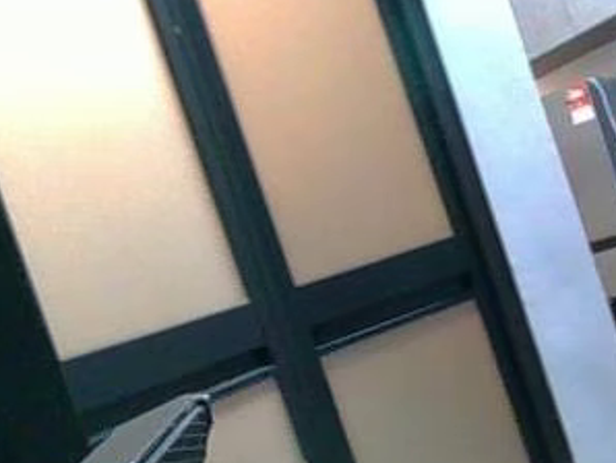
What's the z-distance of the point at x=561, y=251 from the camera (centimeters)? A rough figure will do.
The point at x=561, y=251 sits about 116 cm away.

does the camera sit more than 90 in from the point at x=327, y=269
No

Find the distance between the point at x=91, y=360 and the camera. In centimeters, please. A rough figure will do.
Its depth is about 84 cm.

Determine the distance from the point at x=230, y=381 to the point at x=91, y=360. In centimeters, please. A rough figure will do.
I'd say 15 cm.

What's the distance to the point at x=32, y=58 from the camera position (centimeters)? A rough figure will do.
I'd say 90 cm.

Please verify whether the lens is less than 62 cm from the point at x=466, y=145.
No

